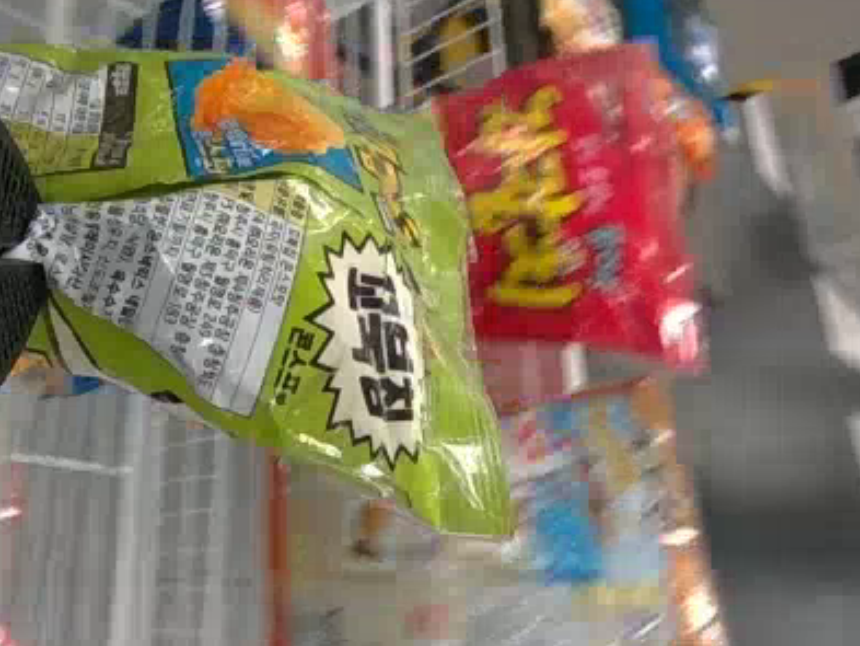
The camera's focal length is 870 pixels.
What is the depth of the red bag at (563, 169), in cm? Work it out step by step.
Real size ≈ 15.4 cm
Edge pixels: (544, 62), (595, 346)
Size in pixels = √((595 - 544)² + (346 - 62)²) = 289 px
Distance = focal length · real size / size in pixels = 870 · 15.4 / 289 = 46.4 cm
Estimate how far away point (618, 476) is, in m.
0.378
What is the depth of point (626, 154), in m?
0.433
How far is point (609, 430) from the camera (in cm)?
39.1
